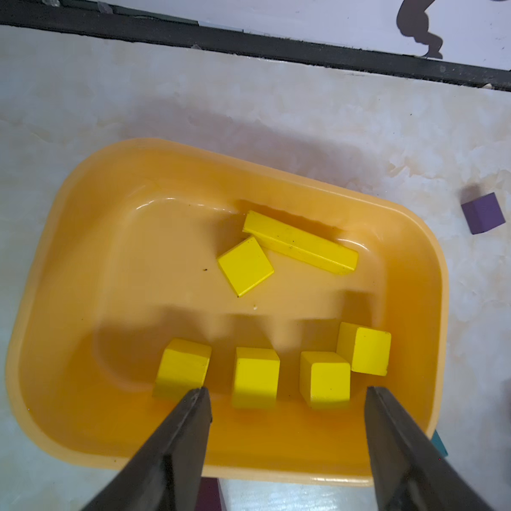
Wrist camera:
With 16cm more along my pointing direction, would I still be short of the tub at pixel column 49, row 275? Reply YES or NO.
NO
vertical offset of the tub from the tool axis in the tool frame? Reply in plain English.
The up/down move of the end effector in its own frame that lines it up with the tub is 0.7cm up.
How far does the tub sit to either side of the jaws? Reply in plain English.
Taken left-right from the claw, the tub is located 12.4cm left.
